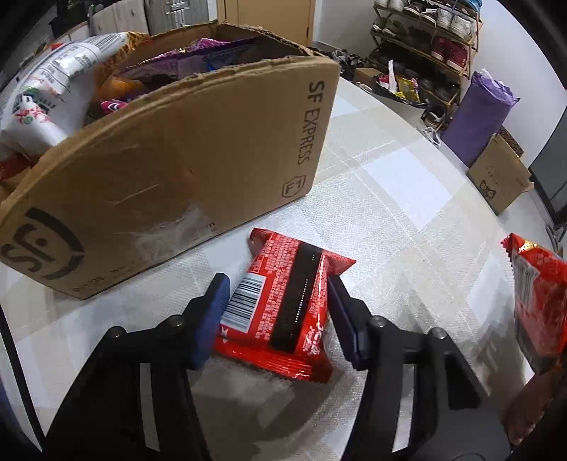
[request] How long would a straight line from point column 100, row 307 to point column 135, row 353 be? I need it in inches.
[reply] About 5.0in.
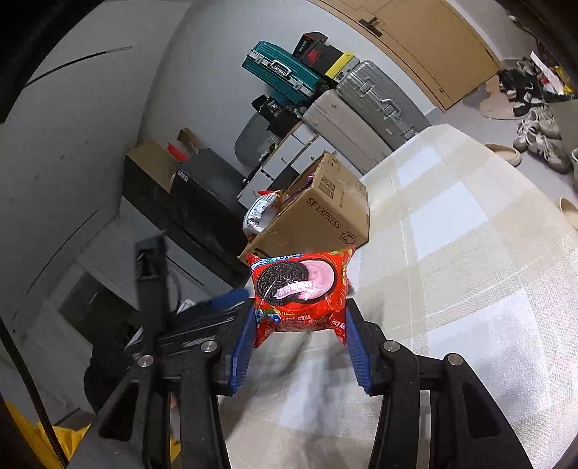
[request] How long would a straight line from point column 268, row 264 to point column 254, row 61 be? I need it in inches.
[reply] About 74.9in.
